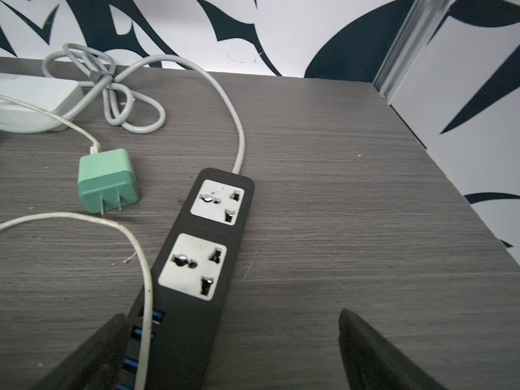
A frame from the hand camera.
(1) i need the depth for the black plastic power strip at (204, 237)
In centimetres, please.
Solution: Approx. 15.0 centimeters.
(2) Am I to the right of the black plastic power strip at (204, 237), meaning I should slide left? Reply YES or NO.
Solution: YES.
